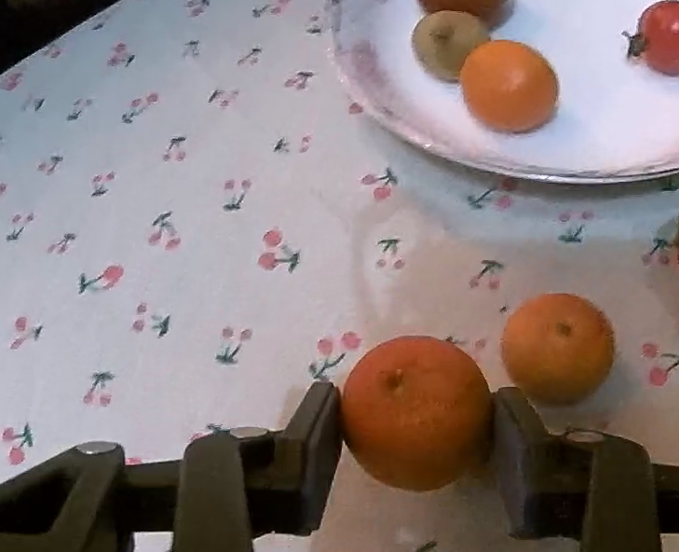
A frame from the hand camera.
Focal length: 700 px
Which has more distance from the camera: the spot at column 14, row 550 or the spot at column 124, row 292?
the spot at column 124, row 292
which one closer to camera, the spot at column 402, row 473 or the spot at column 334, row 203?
the spot at column 402, row 473
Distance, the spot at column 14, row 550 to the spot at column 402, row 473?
9.0 cm
